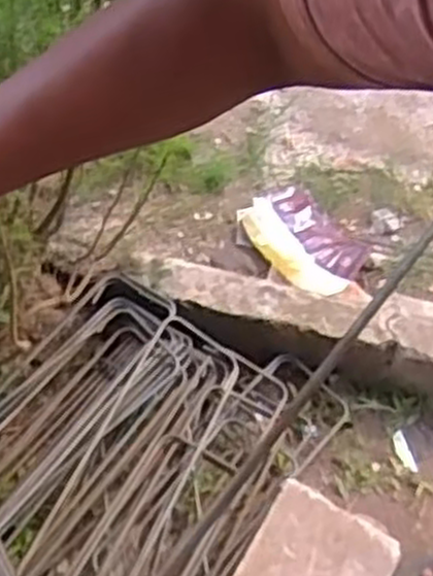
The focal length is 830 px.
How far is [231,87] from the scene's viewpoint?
461 millimetres

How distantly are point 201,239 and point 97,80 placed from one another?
118.3 centimetres

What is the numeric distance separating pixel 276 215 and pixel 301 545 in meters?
0.669

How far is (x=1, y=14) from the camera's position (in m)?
0.820

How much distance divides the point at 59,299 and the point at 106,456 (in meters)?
0.276

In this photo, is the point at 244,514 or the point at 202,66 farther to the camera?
the point at 244,514

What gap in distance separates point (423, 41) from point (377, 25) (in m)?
0.023

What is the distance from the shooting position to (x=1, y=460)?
1.389 meters

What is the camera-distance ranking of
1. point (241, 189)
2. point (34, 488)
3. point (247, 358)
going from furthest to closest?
point (241, 189) > point (247, 358) > point (34, 488)

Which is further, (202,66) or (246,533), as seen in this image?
(246,533)

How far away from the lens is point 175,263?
60.72 inches

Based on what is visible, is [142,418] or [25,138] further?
[142,418]

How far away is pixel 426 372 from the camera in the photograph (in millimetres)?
1442

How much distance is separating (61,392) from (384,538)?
1.864 ft

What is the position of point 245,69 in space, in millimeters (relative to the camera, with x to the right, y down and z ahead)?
(16, -122, 450)

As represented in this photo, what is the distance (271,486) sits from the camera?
141.6cm

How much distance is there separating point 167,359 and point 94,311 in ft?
0.497

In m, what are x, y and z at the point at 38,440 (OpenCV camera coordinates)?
(-0.295, 0.247, 1.417)

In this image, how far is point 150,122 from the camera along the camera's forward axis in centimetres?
47.7

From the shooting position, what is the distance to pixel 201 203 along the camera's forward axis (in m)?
1.668

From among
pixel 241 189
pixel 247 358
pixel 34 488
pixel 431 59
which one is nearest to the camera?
pixel 431 59

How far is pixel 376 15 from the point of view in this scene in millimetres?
353

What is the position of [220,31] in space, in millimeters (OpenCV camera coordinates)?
(2, -138, 430)
